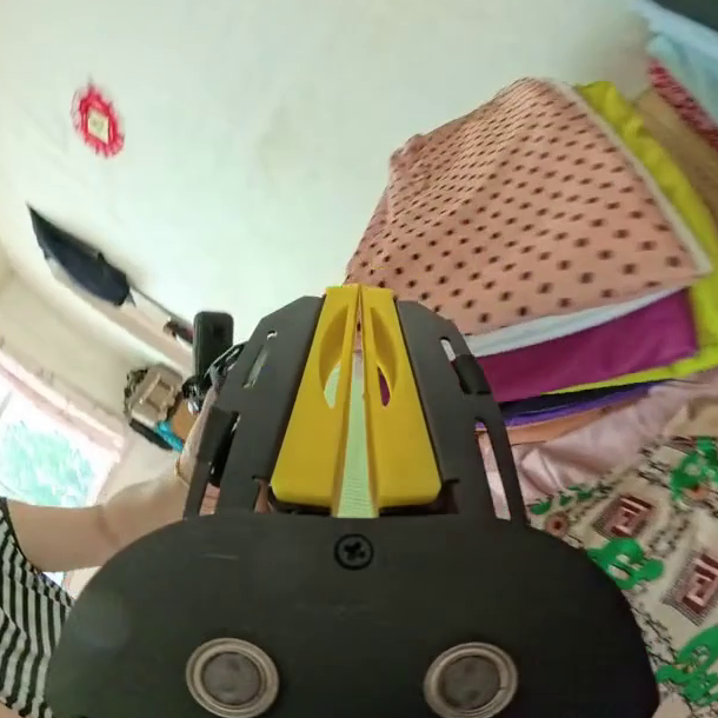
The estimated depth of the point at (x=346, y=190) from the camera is 79.7 cm.
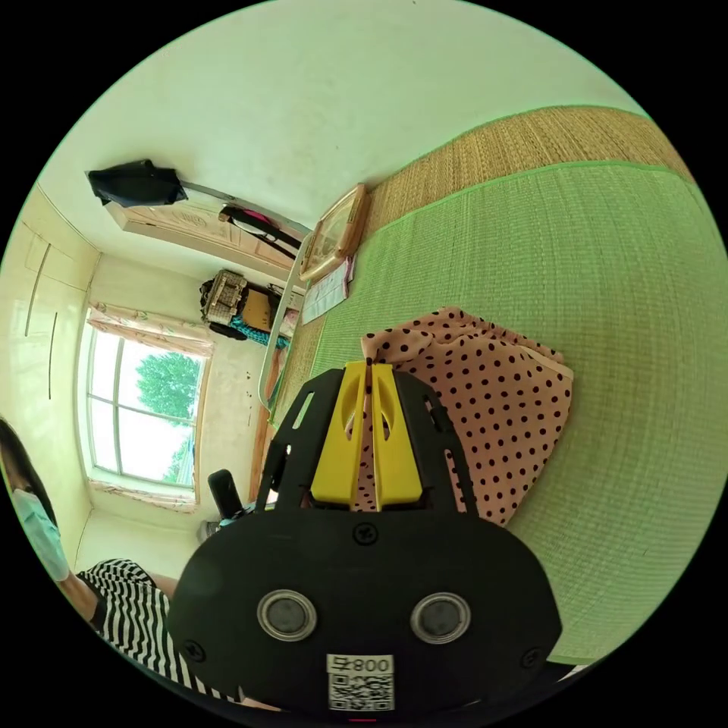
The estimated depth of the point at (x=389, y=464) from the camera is 6.9 cm.
